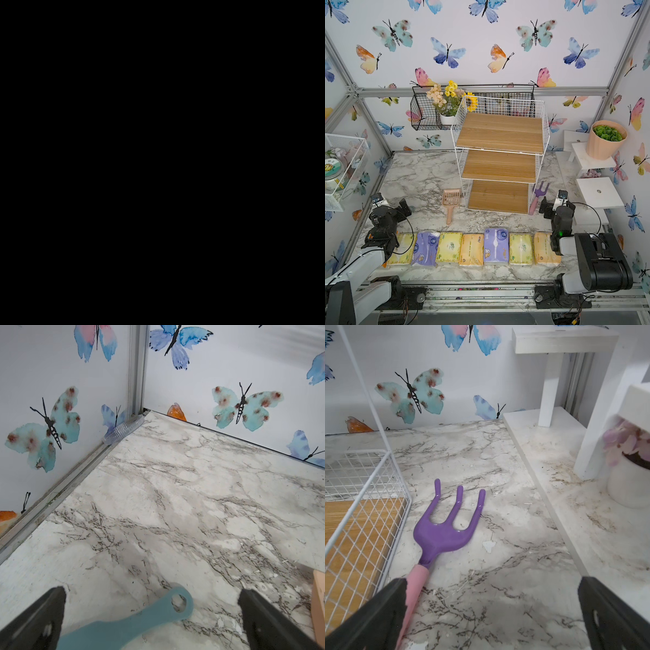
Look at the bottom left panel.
Figure out whether the teal handle at pixel column 114, row 632 lies left or right of the hand. Answer in JSON. -> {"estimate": "left"}
I'm the arm. In my wrist camera, how far is the teal handle at pixel column 114, row 632 above or below where I'm pointing (m)? Answer in JSON. Count up as positive. -> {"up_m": -0.110}
Please estimate how far the teal handle at pixel column 114, row 632 lies ahead of the gripper tips along its pointing axis. [m] Answer in JSON. -> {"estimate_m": 0.042}
